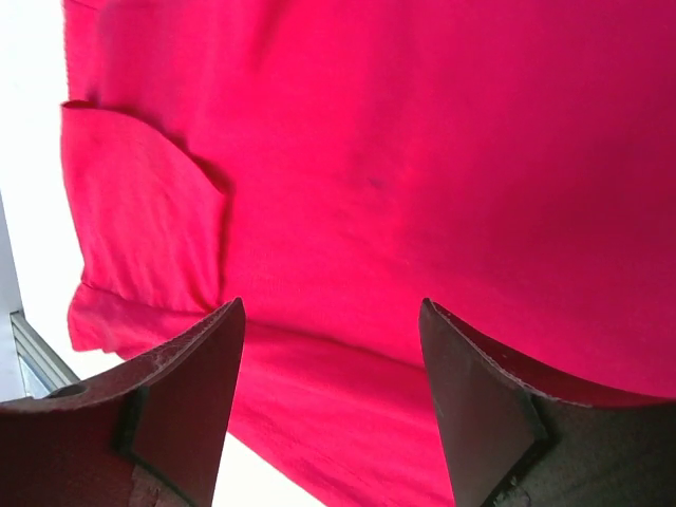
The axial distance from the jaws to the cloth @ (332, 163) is 7.6 centimeters.
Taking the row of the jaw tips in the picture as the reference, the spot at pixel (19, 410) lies below it.
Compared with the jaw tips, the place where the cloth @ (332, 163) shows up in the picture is higher.
